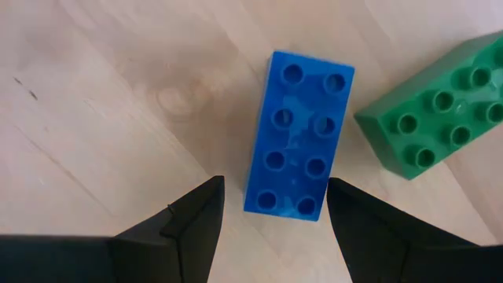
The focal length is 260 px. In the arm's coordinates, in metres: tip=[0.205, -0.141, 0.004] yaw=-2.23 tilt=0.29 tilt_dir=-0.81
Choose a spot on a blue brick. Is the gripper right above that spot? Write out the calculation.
Blue brick: pixel (299, 135)
Spot straight below the gripper: (277, 188)
Error right in the image ≈ 0.006 m
Error up in the image ≈ 0.023 m
Image right, in the arm's axes = (cos(yaw), sin(yaw)) = (cos(-2.23), sin(-2.23)) = (-0.612, -0.790)
Image up, in the arm's axes = (-sin(yaw), cos(yaw)) = (0.790, -0.612)
Move = error right × image right + error up × image up = 0.006 × (-0.612, -0.790) + 0.023 × (0.790, -0.612) = (0.014, -0.019) m
Target = tip + move = (0.205, -0.141) + (0.014, -0.019) = (0.219, -0.160) m
Distance to move = √(0.014² + (-0.019)²) = 0.024 m
Lined up (within 0.02 m)? 0.024 ≥ 0.02, so no
